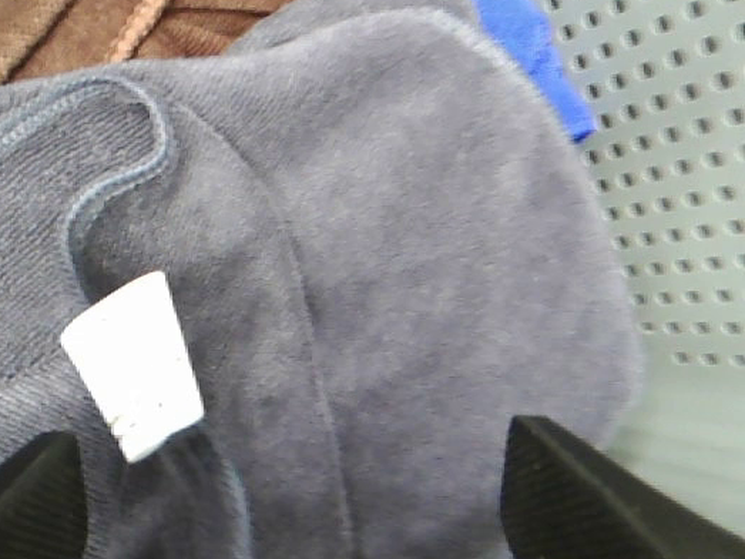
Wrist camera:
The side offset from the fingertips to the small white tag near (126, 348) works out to 2.6 cm left.
